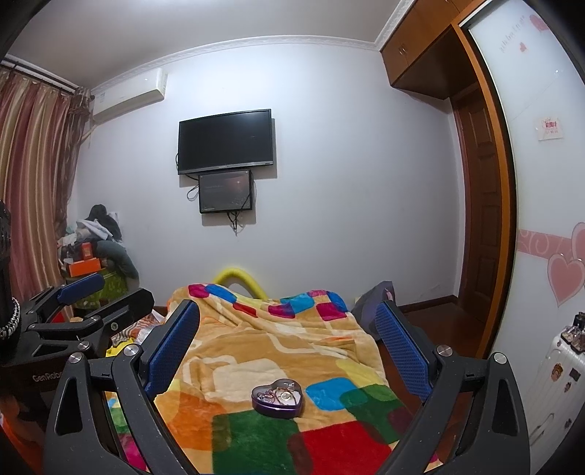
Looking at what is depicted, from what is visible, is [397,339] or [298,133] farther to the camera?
[298,133]

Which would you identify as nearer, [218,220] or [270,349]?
[270,349]

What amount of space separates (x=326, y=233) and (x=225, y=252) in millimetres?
775

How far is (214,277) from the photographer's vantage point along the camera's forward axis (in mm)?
1692

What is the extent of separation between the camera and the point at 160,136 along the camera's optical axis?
1531 mm

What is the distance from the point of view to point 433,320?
61.63 inches

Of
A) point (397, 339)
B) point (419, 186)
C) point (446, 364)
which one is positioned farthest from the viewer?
point (419, 186)

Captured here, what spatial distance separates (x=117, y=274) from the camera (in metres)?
1.53

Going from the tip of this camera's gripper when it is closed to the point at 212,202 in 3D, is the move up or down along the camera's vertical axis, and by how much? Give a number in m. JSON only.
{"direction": "up", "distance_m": 0.318}

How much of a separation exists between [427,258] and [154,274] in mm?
2371

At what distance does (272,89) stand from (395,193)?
129.4 centimetres

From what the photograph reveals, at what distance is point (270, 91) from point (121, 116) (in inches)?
56.48

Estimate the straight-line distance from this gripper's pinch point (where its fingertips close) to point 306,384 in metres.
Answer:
0.41

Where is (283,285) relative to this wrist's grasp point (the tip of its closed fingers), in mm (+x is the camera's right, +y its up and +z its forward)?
(-7, -294, 1579)

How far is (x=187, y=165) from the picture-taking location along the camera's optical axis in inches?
59.07

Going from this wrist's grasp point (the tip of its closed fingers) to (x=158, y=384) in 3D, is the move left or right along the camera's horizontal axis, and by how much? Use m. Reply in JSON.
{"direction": "left", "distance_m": 0.056}

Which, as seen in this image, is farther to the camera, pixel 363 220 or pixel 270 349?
pixel 363 220

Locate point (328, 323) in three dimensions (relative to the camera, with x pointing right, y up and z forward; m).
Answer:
(0.172, -0.320, 0.838)

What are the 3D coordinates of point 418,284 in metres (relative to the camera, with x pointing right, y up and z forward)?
(1.193, -0.382, 1.747)

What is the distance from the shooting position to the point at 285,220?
1.64 meters

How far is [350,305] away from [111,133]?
8.858 feet

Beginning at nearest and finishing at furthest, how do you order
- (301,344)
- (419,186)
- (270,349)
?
(270,349) < (301,344) < (419,186)

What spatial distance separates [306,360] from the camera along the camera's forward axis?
51.5 centimetres

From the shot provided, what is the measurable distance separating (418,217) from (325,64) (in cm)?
154.4

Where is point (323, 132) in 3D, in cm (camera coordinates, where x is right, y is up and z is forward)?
(29.3, 83.0, 155.7)

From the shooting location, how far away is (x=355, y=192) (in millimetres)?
1622

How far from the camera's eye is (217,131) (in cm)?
147.1
